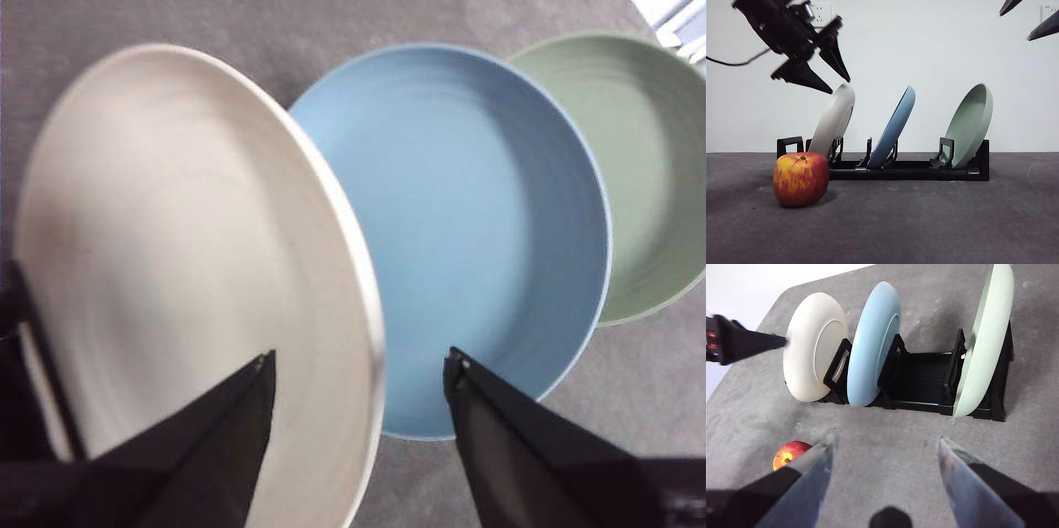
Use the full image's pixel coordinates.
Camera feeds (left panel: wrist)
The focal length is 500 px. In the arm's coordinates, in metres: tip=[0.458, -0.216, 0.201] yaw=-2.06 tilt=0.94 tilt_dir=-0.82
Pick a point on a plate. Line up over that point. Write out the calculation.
Plate: pixel (188, 243)
Where the gripper would land: (299, 409)
Offset right in the picture ~ -0.045 m
Offset up in the picture ~ 0.072 m
Picture right, in the arm's axes = (cos(yaw), sin(yaw)) = (cos(-2.06), sin(-2.06)) = (-0.470, -0.883)
Picture up, in the arm's axes = (-sin(yaw), cos(yaw)) = (0.883, -0.470)
Move = offset right * picture right + offset up * picture up = -0.045 * (-0.470, -0.883) + 0.072 * (0.883, -0.470) = (0.085, 0.006) m
Target = tip + move = (0.458, -0.216) + (0.085, 0.006) = (0.543, -0.210) m
Distance to move = sqrt(0.085**2 + 0.006**2) = 0.085 m
Lined up before the move (within 0.02 m)? 0.085 >= 0.02, so no
